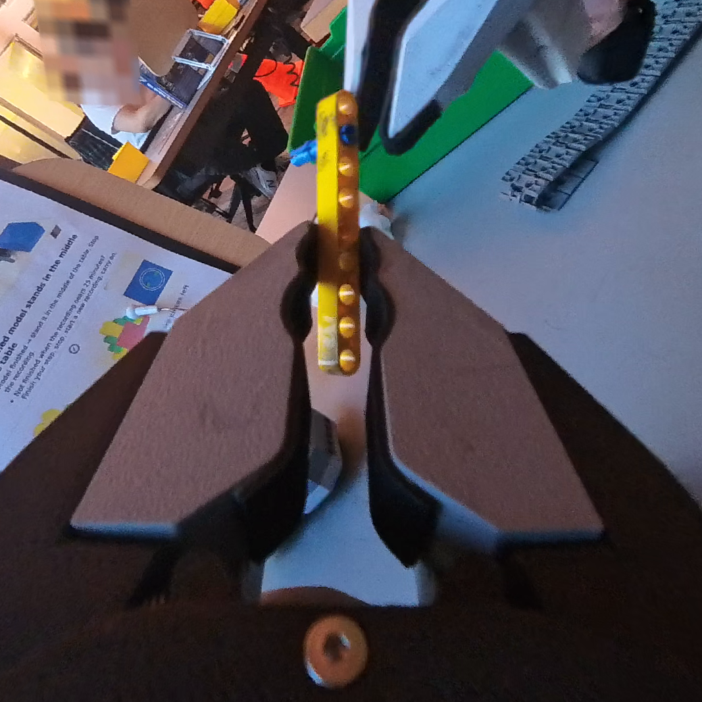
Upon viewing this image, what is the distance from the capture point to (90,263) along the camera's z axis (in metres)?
0.38

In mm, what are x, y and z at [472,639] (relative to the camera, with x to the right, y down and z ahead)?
(11, 27, 55)

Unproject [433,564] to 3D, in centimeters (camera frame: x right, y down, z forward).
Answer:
(1.1, 2.9, 7.9)

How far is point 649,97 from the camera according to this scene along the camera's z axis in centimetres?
29.3

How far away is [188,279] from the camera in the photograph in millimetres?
388

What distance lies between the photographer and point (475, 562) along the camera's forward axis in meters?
0.06

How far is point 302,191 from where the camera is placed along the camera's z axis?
25.66 inches

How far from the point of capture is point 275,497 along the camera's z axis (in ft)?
0.24

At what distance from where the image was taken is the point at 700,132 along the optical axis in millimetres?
259

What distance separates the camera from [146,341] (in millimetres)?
93

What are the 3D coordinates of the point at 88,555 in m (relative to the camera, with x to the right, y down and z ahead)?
(-0.031, 0.023, 0.065)

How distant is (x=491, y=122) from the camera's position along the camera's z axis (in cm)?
40.3
